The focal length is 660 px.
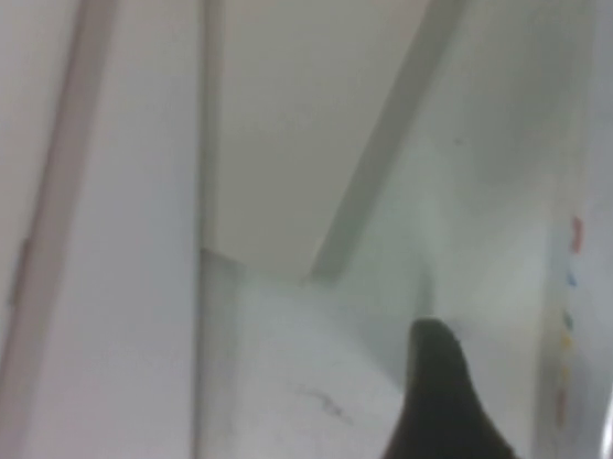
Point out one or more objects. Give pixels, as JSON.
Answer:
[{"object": "white pen", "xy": [611, 247]}]

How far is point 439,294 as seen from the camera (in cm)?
12.8

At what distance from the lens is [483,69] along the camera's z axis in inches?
4.69

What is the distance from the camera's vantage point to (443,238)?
0.12m

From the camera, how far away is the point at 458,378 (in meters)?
0.09

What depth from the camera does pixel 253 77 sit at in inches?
4.68

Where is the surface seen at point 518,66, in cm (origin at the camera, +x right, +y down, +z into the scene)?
(3.7, -2.9, 11.9)

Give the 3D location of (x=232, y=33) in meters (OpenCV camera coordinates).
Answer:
(-0.013, -0.034, 0.118)

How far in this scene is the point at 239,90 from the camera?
0.391 ft

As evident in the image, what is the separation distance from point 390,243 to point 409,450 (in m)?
0.06

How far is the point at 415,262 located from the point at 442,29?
4.2 cm

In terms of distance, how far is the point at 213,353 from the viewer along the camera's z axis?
13.1cm

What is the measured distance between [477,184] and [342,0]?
4.1 cm

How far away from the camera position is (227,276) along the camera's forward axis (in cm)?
12.7

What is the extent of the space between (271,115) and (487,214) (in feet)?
0.14
